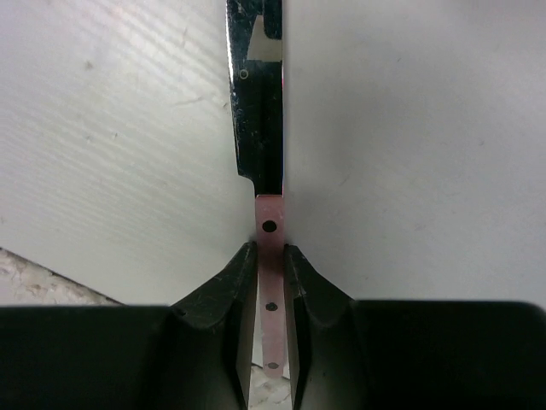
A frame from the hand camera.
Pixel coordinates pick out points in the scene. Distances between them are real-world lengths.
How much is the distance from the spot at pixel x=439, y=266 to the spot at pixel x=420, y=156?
Roughly 5.5 cm.
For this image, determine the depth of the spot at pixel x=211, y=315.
About 7.1 cm from the camera.
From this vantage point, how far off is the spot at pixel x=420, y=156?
It's roughly 12.2 cm from the lens.
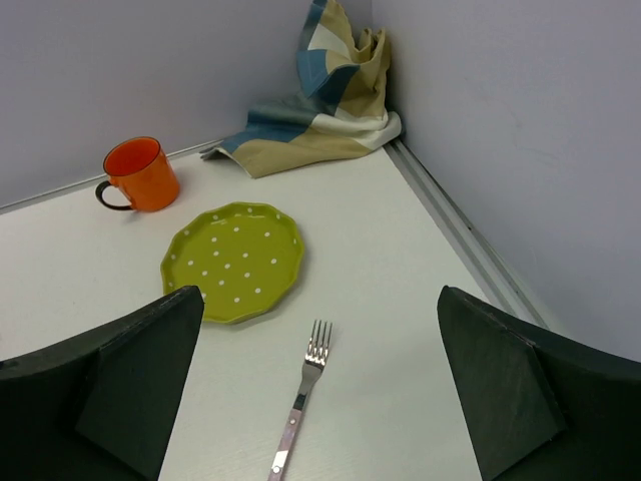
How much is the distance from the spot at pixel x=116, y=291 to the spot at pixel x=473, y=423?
Roughly 53.1 cm.
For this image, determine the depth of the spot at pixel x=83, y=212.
About 64.3 cm from the camera.
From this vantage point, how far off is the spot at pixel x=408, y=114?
It's roughly 64.7 cm from the lens.
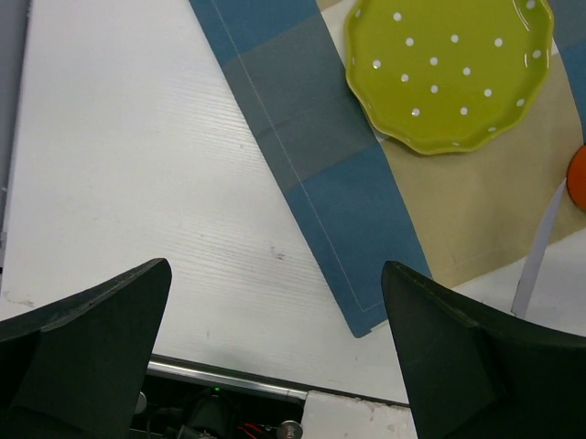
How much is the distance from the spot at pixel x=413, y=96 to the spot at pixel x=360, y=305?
Roughly 21.8 cm.
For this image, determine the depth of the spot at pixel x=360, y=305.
About 38.2 cm from the camera.
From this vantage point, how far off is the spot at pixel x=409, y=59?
It's roughly 34.2 cm from the lens.
